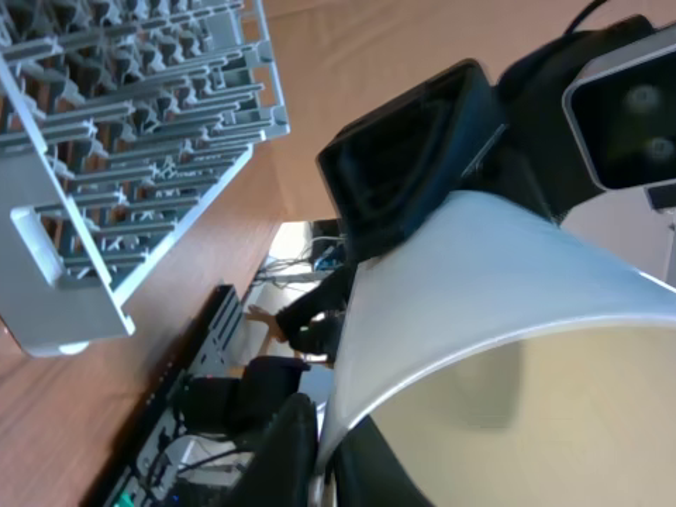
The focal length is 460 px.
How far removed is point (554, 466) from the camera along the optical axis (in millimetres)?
113

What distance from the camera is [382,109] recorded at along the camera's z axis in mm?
159

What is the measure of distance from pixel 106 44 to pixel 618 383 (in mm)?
505

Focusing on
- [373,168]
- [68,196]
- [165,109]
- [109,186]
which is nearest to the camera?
[373,168]

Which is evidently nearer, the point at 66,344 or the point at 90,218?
the point at 66,344

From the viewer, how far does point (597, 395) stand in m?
0.11

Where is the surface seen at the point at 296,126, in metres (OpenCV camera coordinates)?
(-0.083, -0.249, 0.893)

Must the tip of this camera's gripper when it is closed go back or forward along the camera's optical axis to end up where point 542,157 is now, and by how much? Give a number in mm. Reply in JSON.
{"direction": "forward", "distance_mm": 76}

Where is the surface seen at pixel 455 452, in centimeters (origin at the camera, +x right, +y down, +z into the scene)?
(3.1, 5.2, 12.0)

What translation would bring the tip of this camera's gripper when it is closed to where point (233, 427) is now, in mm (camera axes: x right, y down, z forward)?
(-102, 144, 367)

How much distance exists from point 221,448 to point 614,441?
508 mm

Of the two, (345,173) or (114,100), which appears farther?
(114,100)

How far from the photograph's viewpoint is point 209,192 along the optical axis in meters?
0.53

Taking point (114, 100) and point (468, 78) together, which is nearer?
point (468, 78)

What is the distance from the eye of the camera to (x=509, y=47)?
76.5 centimetres

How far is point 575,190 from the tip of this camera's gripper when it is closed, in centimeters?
13.3

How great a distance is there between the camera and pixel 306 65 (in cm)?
83.2

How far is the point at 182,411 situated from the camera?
0.50m

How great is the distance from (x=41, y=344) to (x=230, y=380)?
204mm

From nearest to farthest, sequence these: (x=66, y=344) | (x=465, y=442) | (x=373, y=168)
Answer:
(x=465, y=442) < (x=373, y=168) < (x=66, y=344)

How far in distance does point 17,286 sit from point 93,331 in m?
0.06

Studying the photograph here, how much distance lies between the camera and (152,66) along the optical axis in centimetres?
51.8

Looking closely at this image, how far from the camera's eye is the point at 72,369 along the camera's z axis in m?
0.39

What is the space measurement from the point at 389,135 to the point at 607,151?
0.245 ft

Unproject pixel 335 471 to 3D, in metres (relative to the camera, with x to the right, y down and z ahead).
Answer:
(0.000, 0.031, 0.066)

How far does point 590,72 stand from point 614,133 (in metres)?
0.02

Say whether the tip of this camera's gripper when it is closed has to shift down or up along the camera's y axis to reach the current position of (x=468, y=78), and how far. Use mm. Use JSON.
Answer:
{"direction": "up", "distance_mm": 85}
